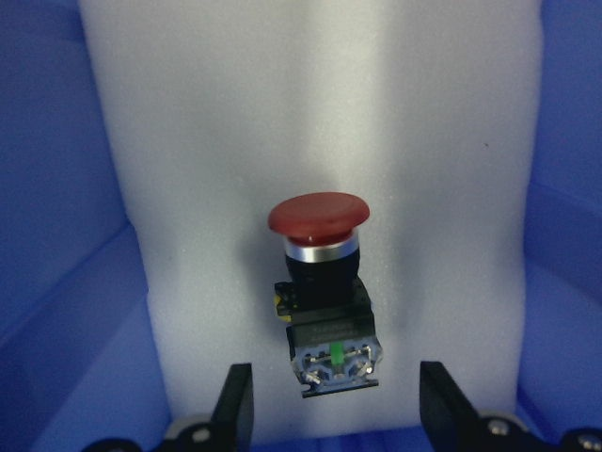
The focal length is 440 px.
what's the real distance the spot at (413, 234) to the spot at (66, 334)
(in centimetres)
13.8 cm
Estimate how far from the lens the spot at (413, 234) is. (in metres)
0.193 m
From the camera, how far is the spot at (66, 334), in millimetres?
133 mm
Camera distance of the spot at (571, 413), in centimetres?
18.0 cm
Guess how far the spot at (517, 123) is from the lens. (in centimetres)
17.9 cm
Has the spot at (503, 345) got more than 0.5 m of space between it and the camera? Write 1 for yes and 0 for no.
0
